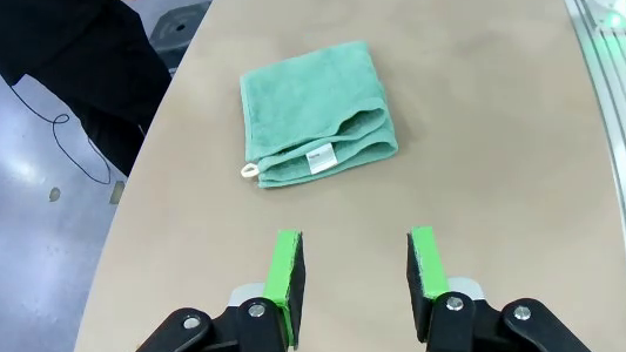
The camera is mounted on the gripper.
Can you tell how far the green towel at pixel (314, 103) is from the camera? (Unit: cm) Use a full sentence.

The green towel at pixel (314, 103) sits 51.5 centimetres from the camera.

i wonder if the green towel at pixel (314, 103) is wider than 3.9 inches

Yes

